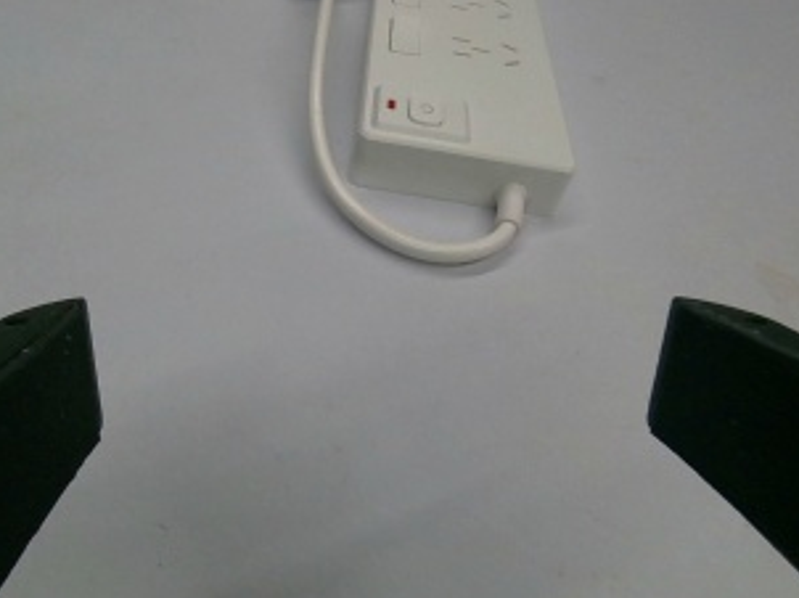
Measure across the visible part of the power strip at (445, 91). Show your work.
Physical size ~ 8.3 cm
Edges: (366, 80), (560, 108)
Apparent size = sqrt((560 - 366)**2 + (108 - 80)**2) = 196 px
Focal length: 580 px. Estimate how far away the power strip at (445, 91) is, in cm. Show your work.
Depth = focal length * physical size / apparent size = 580 * 8.3 / 196 = 24.6 cm
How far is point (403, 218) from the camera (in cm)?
22.7
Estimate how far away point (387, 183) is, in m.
0.232
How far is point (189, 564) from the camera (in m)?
0.144
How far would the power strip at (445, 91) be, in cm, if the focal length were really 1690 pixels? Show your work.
Depth = focal length * physical size / apparent size = 1690 * 8.3 / 196 = 71.6 cm
